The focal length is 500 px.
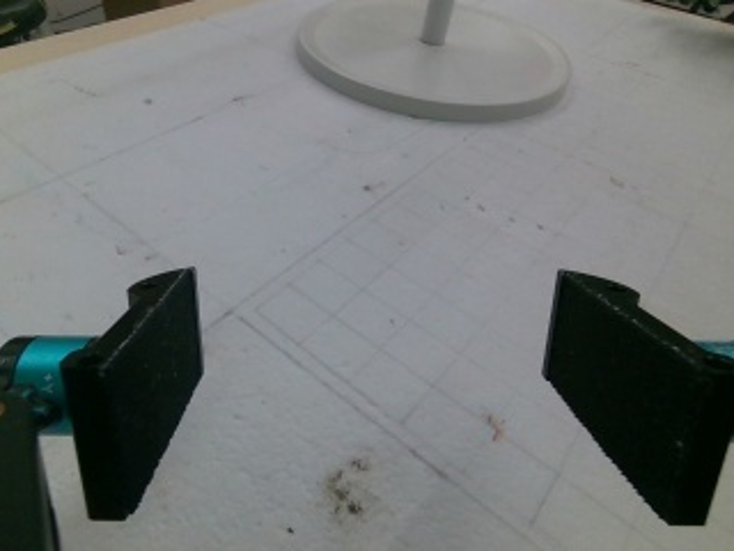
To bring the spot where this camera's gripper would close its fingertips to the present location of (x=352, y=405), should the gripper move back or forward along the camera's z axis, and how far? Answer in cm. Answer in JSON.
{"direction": "forward", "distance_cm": 6.0}

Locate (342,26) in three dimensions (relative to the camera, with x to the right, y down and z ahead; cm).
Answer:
(-2.0, -20.0, 39.8)

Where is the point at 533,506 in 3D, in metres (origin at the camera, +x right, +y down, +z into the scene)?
(0.051, 0.072, 0.159)

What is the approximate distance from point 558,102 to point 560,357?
30.9cm

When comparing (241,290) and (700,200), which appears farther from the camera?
(700,200)

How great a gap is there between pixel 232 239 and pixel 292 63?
20.0cm

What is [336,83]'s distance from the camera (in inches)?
13.30

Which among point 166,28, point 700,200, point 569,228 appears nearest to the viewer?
point 569,228

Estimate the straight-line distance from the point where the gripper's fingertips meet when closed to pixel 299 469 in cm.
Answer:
7.0

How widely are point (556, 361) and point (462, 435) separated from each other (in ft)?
0.227

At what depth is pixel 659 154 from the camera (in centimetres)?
33.1

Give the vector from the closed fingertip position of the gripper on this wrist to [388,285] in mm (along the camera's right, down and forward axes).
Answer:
(9, -3, 103)

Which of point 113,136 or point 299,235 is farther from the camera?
point 113,136

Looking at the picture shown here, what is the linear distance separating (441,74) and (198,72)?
6.68 inches

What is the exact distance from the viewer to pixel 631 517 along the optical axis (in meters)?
0.161

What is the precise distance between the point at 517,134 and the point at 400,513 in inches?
10.06

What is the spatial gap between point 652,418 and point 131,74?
353mm

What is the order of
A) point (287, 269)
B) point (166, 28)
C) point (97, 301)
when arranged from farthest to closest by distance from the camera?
1. point (166, 28)
2. point (287, 269)
3. point (97, 301)

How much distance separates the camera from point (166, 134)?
0.910ft

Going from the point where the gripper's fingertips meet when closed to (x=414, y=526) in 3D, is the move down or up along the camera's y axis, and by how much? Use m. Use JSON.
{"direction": "down", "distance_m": 0.067}

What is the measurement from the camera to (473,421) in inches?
6.94

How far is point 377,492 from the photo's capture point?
0.504ft

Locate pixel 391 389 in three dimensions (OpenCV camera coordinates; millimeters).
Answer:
(8, 41, 181)

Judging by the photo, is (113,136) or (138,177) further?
(113,136)

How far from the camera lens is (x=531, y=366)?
197mm

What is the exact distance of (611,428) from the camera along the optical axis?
0.089m

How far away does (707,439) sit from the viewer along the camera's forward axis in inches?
2.86
